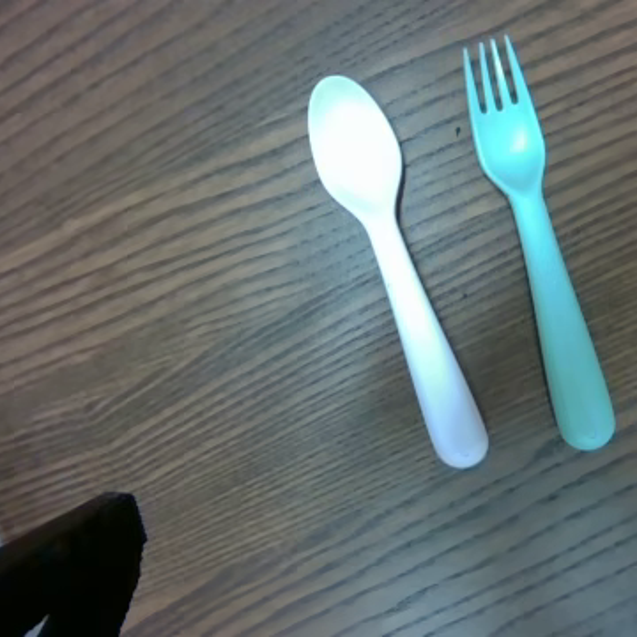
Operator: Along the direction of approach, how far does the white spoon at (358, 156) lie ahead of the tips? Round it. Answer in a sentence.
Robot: The gripper's remaining advance to be level with the white spoon at (358, 156) is 15 centimetres.
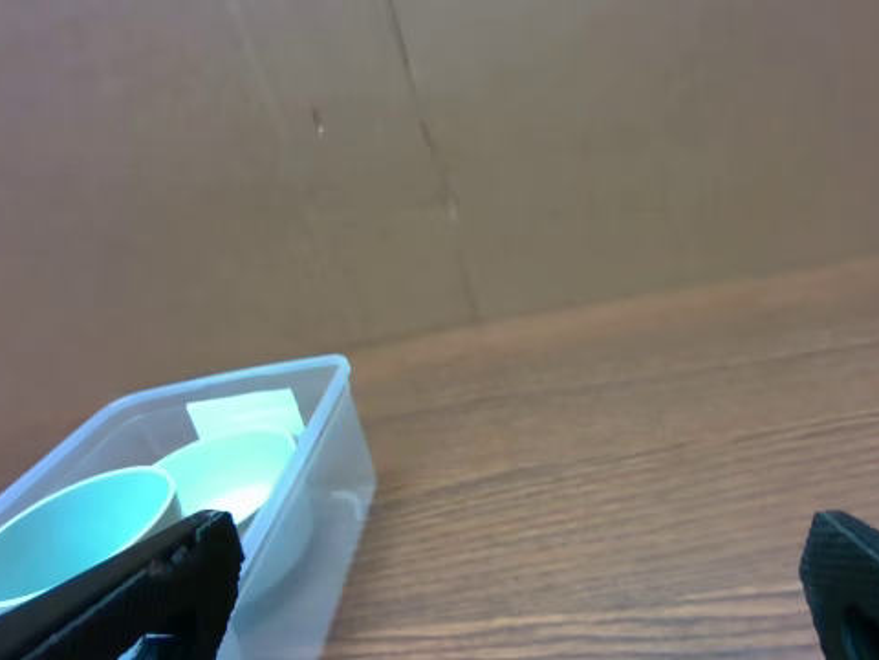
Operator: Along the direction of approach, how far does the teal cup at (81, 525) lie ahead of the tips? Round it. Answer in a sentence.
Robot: The gripper's remaining advance to be level with the teal cup at (81, 525) is 13 centimetres.
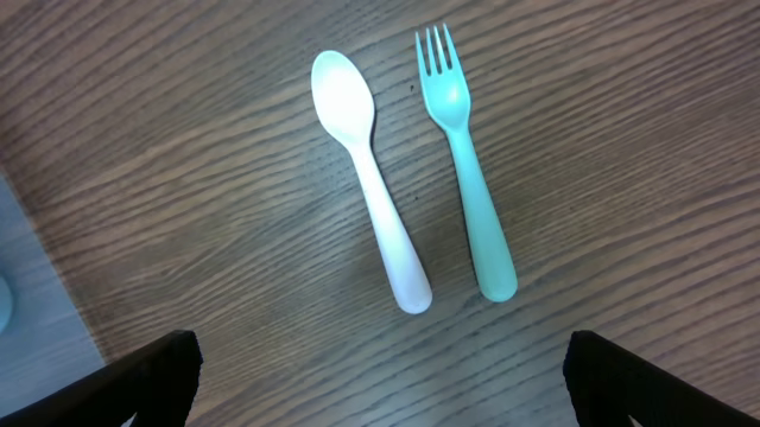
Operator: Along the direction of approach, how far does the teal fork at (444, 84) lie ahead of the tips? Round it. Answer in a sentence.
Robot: The gripper's remaining advance to be level with the teal fork at (444, 84) is 15 centimetres.
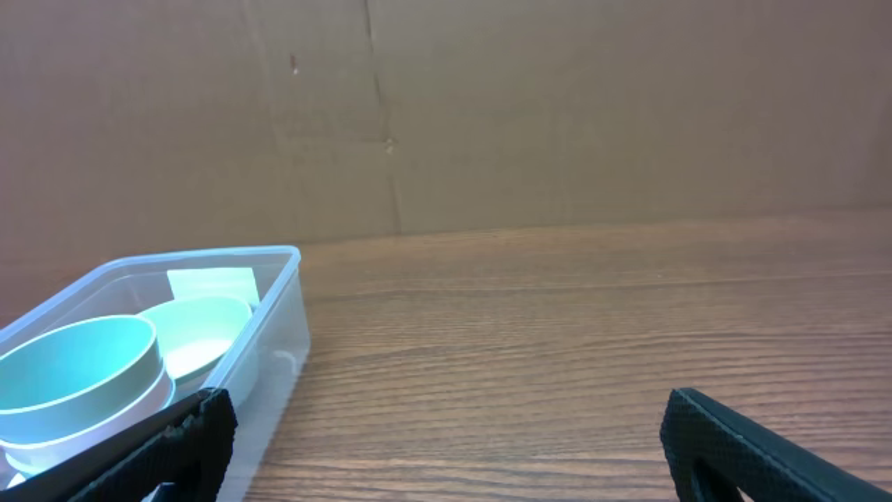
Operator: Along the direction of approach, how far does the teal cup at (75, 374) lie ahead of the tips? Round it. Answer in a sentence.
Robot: The gripper's remaining advance to be level with the teal cup at (75, 374) is 13 centimetres.
